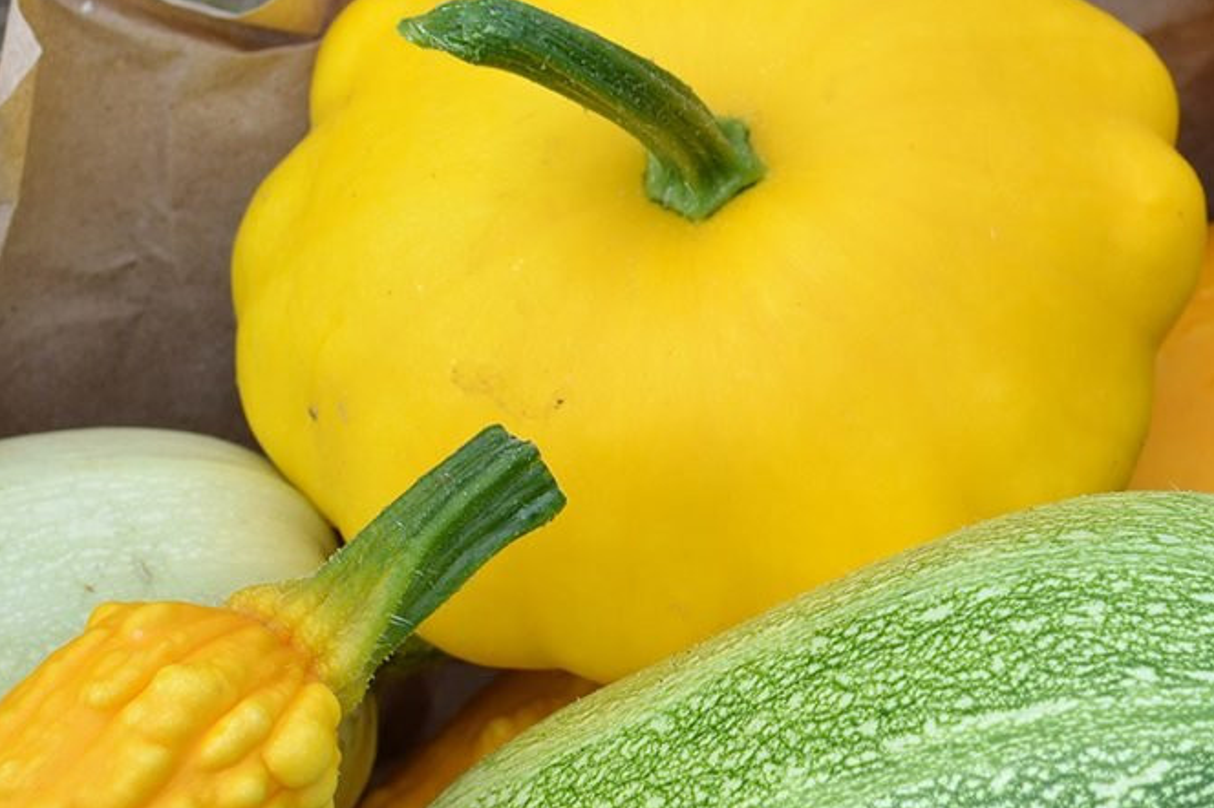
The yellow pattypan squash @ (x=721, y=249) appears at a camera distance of 0.518 m.
